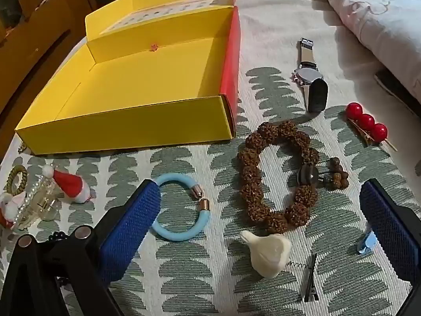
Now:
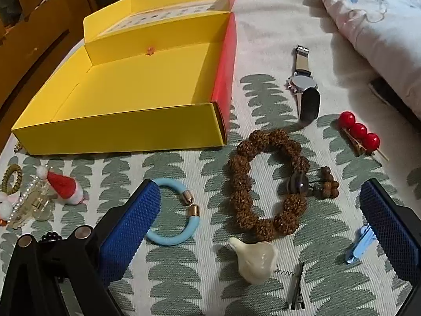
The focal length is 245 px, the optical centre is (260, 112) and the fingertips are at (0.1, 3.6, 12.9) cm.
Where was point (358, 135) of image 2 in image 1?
[365, 126]
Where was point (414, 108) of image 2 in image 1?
[420, 98]
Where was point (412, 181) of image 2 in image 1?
[420, 171]
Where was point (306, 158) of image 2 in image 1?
[315, 149]
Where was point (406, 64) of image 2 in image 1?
[412, 55]
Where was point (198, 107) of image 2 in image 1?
[205, 100]
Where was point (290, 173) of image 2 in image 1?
[300, 165]
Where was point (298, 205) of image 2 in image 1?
[309, 197]
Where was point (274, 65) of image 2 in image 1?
[279, 59]
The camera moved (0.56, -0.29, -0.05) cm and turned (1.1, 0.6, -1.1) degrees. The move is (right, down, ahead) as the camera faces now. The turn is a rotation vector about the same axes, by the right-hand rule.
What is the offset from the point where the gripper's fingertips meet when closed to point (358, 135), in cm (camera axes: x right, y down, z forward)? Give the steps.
In image 1: (365, 126)
Lens distortion: small
Corrected for the turn = (365, 126) rotated by (-1.1, -0.6, 1.1) degrees = (362, 133)
Disparity in x = 362 - 358 = 4 px, too small to triangulate
Estimated depth ~ 23.5 cm
Right of the camera ~ 10.0 cm
Down from the camera ~ 2.3 cm
From the fingertips = (right, down, depth) - fingertips = (10.0, 2.3, 23.5) - (0.1, 3.6, 12.9) = (9.9, -1.3, 10.6) cm
If I closed now, would that point be between the fingertips? no
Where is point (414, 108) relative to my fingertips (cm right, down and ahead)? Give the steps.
In image 1: (420, 98)
Lens distortion: too large to triangulate
Estimated depth ~ 22.8 cm
Right of the camera ~ 16.8 cm
Down from the camera ~ -0.5 cm
From the fingertips = (right, down, depth) - fingertips = (16.8, -0.5, 22.8) - (0.1, 3.6, 12.9) = (16.7, -4.1, 9.9) cm
If I closed now, would that point be between the fingertips? no
